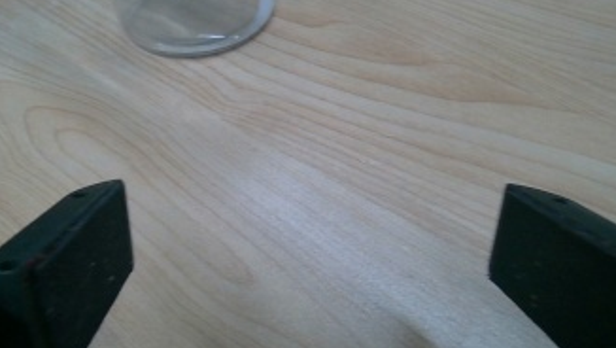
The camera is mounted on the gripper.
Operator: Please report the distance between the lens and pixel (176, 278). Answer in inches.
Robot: Around 4.9 inches
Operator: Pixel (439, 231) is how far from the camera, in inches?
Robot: Around 5.4 inches
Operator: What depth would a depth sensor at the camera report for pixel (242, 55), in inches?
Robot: Around 7.5 inches
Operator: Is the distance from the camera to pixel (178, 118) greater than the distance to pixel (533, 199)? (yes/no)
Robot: Yes
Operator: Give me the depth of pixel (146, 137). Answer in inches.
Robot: Around 6.2 inches
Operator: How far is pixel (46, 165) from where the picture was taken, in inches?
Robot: Around 5.9 inches
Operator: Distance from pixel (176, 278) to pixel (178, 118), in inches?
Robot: Around 2.8 inches
